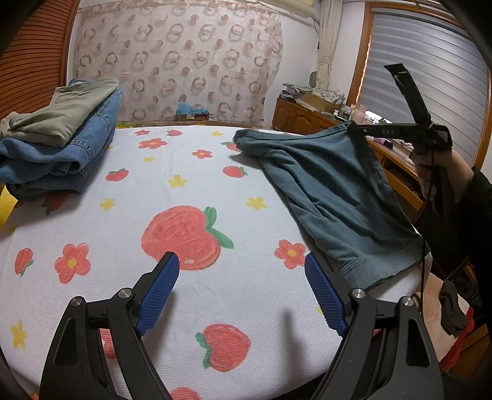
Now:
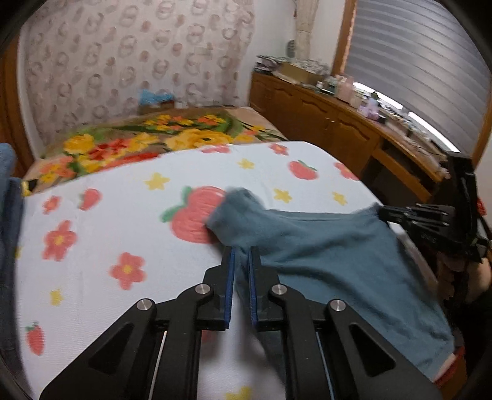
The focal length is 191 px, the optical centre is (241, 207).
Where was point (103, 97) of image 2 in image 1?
[144, 102]
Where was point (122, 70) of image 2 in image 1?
[164, 81]
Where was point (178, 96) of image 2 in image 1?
[211, 113]
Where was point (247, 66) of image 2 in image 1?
[273, 92]
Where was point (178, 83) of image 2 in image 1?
[212, 100]
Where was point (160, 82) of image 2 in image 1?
[196, 98]
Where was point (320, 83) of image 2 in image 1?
[336, 111]
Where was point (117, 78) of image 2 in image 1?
[158, 87]
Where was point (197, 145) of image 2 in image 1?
hidden
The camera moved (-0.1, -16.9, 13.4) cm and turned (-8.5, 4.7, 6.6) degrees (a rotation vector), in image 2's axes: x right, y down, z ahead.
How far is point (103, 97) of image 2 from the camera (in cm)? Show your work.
Match in image 1: (144, 102)
Lens distortion: too large to triangulate
Depth by eye ≈ 111.5 cm
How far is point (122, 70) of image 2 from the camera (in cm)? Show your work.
Match in image 1: (164, 81)
Lens distortion: too large to triangulate
Depth by eye ≈ 104.4 cm
